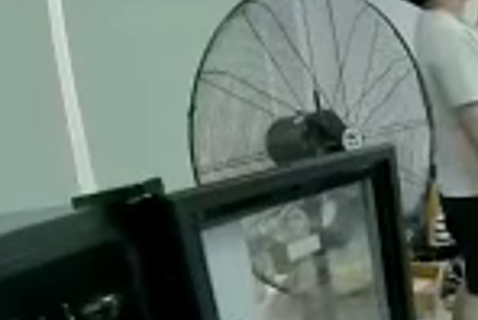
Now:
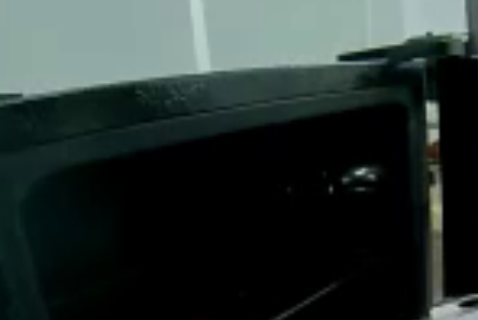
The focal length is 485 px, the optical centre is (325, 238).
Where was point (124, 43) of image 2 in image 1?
out of view
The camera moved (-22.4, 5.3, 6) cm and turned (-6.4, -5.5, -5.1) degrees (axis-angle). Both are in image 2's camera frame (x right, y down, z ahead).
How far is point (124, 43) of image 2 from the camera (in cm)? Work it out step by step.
Match in image 1: out of view, so can't triangulate
Estimated depth ~ 115.2 cm
